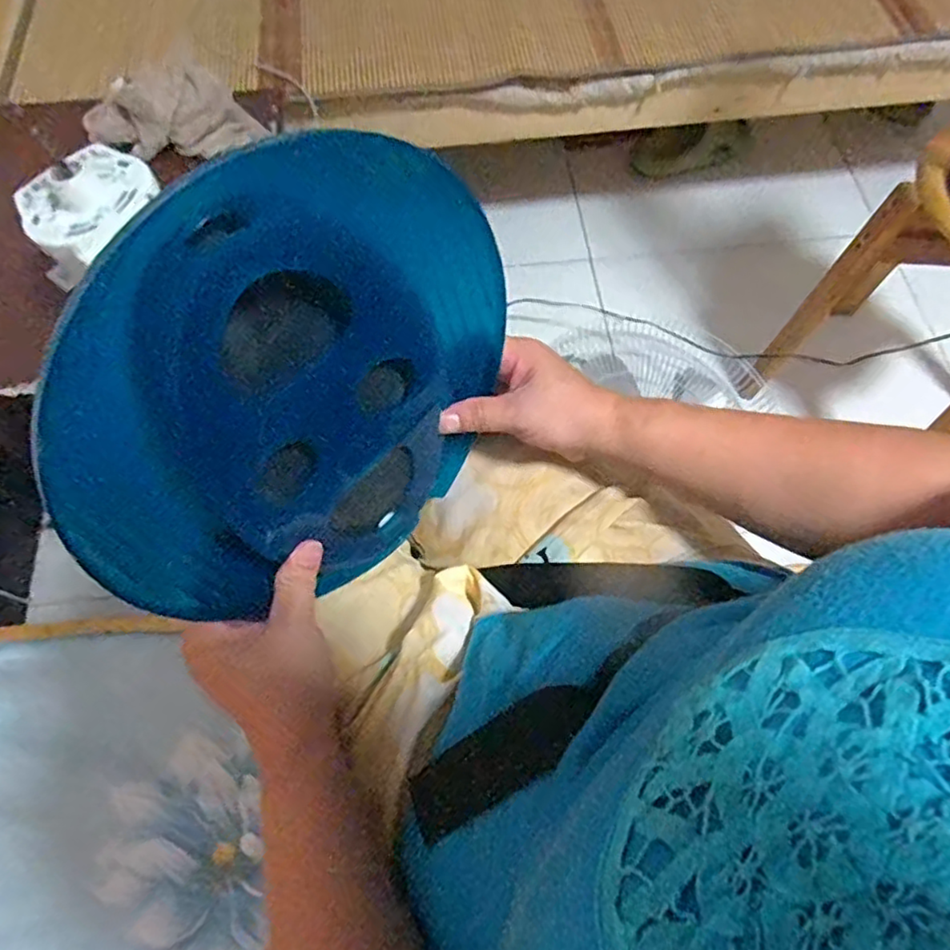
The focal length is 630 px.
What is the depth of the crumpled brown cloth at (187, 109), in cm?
67.8
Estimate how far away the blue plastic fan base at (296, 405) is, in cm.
33.7
